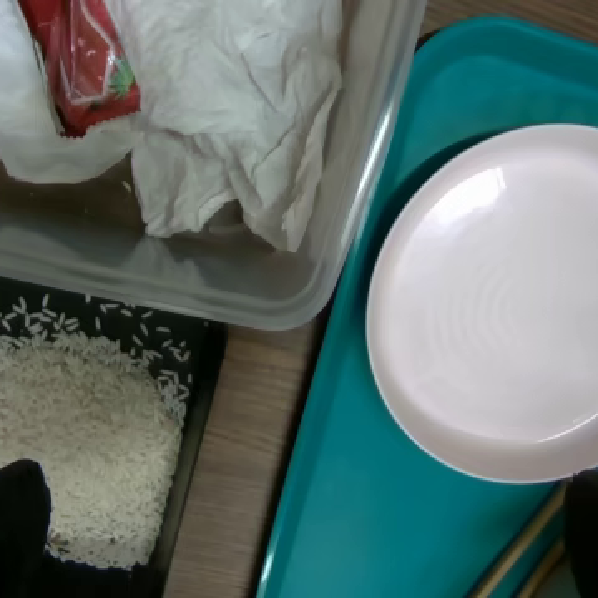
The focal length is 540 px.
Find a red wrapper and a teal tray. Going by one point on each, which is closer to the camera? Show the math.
Red wrapper: at (95, 92), depth ≈ 21.9 cm
Teal tray: at (394, 529), depth ≈ 31.3 cm
Compare the depths: 21.9 < 31.3
Answer: red wrapper
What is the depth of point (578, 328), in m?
0.30
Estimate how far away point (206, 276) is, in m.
0.20
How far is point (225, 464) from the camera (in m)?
0.29
